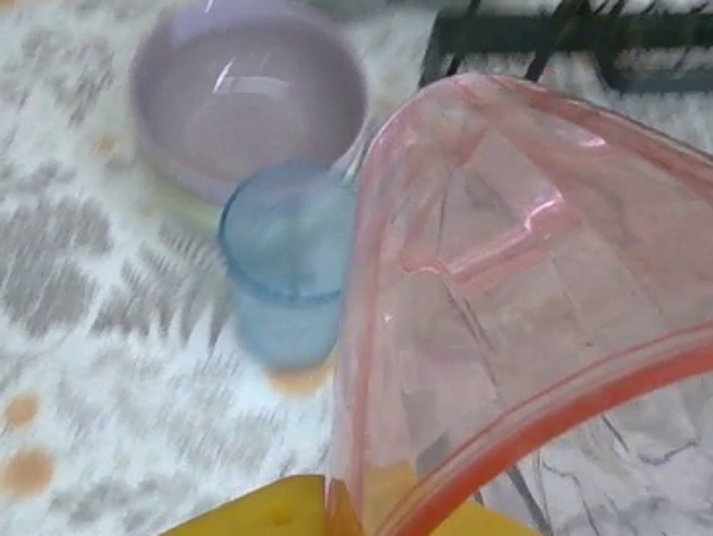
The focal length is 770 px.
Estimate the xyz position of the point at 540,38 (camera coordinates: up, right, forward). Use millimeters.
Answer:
(181, 144, 600)

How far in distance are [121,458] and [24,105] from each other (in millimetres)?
286

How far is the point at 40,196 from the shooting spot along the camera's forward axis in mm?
544

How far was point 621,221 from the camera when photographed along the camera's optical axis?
0.280 ft

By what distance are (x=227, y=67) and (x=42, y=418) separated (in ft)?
0.860

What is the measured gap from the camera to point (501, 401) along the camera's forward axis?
6.5cm

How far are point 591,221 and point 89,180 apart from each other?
521mm

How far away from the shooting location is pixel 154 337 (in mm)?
509

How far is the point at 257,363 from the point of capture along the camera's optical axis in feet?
1.670

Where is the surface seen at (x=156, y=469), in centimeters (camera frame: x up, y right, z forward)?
(-12.4, -12.3, 47.3)

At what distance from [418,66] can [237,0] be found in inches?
7.05

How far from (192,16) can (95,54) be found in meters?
0.143

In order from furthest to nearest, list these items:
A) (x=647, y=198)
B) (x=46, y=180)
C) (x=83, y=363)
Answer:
1. (x=46, y=180)
2. (x=83, y=363)
3. (x=647, y=198)

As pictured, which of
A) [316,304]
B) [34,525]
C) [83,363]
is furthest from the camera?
[83,363]

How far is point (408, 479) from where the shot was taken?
6.8 cm

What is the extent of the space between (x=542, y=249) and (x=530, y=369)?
2.2cm

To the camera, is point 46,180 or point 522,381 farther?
point 46,180

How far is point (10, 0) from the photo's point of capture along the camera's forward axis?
24.35 inches

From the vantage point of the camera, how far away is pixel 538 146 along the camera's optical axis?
11.4 cm

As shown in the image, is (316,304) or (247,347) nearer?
(316,304)

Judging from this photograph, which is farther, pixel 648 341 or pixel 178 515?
pixel 178 515

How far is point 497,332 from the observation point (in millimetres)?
74

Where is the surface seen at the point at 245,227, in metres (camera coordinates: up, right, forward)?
(0.022, -0.060, 0.411)
